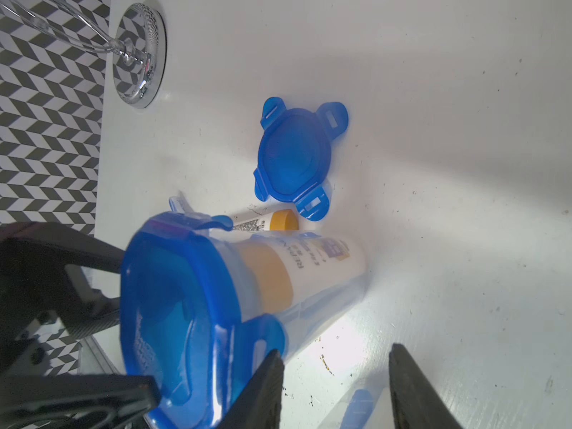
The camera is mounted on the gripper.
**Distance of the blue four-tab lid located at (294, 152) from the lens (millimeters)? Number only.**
234

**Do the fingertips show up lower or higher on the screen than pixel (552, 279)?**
lower

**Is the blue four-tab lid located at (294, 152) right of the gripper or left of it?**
left

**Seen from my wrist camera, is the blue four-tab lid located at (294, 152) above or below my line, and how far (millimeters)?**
up 42

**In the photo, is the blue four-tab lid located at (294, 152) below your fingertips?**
no

